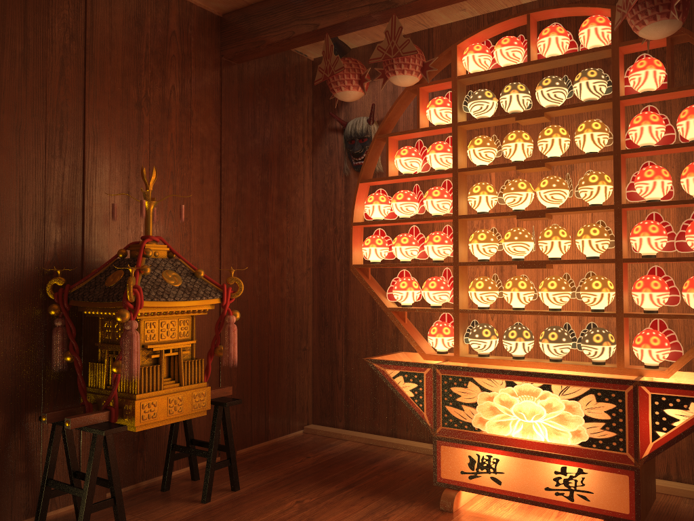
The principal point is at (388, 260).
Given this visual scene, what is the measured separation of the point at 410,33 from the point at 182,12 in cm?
134

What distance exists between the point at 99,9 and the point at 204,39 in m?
0.63

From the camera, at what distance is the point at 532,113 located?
264cm

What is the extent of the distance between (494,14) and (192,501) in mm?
2995

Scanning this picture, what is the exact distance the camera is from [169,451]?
9.48ft

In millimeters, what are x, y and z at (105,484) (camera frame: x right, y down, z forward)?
(-1123, 887, 2373)

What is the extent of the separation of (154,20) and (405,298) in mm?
1914

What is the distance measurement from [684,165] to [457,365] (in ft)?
4.76

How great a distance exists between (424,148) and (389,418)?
1.71 metres

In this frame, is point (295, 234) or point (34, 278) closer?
point (34, 278)

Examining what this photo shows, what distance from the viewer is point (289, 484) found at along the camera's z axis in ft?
9.70

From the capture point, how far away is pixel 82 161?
8.96 ft

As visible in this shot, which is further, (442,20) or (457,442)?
(442,20)

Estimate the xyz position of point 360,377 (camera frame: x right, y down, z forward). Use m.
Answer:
(-0.18, 0.75, 3.85)

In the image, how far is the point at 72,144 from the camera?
2.69m

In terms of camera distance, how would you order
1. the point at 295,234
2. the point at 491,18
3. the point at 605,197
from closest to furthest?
1. the point at 605,197
2. the point at 491,18
3. the point at 295,234

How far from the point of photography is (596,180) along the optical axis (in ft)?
8.12

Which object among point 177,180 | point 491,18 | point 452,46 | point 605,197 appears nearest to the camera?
point 605,197

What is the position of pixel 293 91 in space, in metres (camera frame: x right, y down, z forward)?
(-0.63, -1.12, 3.97)

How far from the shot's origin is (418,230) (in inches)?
121

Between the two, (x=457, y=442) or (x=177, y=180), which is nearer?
(x=457, y=442)

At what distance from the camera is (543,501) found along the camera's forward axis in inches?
96.0

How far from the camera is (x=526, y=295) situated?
2.64 metres
